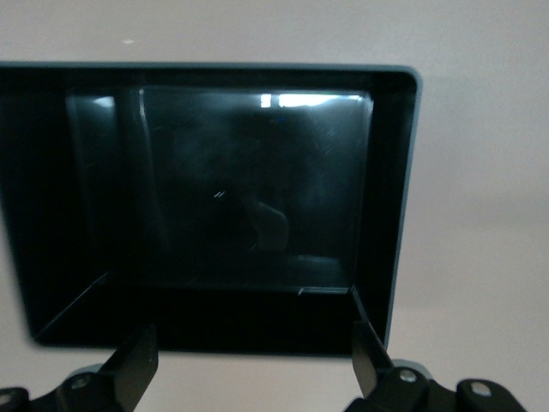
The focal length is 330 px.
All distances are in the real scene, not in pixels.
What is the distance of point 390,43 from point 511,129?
14.7 cm

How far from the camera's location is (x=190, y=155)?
0.346m

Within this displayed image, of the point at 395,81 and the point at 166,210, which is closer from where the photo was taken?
the point at 395,81

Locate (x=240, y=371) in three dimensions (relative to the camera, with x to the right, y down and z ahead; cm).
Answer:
(-4.6, 20.9, 42.2)

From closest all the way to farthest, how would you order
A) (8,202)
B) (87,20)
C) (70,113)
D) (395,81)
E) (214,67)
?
(214,67) → (395,81) → (8,202) → (87,20) → (70,113)

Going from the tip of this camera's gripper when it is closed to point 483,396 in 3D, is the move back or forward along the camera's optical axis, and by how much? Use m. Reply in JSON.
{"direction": "back", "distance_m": 0.073}

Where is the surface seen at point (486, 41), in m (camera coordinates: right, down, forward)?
(0.194, -0.153, 0.303)

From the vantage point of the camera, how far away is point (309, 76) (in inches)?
10.19

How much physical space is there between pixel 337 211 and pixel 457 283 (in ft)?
0.535

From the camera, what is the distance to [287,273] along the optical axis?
15.00 inches

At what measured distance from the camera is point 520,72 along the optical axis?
1.016ft

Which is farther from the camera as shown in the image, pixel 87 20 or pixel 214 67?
pixel 87 20

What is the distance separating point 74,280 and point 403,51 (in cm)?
41.2

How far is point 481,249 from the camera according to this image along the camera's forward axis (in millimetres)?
361

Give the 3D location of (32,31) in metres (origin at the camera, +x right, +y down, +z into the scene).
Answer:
(-0.237, -0.170, 0.319)

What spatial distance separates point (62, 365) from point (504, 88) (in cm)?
60.7

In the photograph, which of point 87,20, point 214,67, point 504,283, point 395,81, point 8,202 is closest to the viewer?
point 214,67

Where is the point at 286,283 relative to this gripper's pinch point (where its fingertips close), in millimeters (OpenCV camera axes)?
(23, 29, 221)

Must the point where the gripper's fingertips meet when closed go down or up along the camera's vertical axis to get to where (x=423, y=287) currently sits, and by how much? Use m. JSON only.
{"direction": "down", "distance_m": 0.032}

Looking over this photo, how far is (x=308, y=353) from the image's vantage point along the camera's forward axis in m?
0.304

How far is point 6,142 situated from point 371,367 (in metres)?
0.335

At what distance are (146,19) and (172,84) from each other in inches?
2.51

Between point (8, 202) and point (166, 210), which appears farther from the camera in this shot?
point (166, 210)

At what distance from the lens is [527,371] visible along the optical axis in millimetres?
402

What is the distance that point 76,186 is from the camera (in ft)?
1.171

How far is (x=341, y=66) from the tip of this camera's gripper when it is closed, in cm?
17.3

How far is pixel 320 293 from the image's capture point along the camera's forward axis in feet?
1.249
